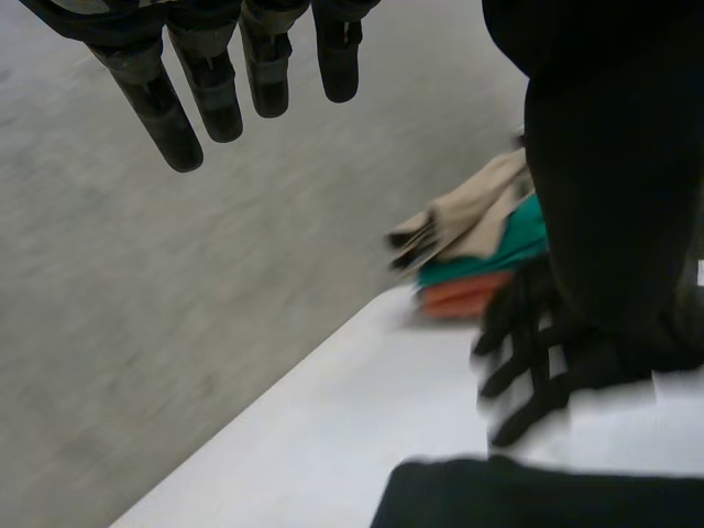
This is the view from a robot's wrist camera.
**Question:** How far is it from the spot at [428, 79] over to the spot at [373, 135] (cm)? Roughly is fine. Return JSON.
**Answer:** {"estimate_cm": 36}

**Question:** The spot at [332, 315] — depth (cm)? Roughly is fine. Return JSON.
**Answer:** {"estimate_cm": 87}

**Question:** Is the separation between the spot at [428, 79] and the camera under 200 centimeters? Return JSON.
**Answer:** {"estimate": true}

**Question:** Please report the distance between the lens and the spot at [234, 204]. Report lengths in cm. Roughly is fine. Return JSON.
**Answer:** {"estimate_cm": 76}

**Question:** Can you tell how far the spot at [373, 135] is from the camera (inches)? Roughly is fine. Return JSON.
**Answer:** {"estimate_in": 41}

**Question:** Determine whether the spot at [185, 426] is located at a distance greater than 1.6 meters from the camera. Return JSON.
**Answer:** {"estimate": false}

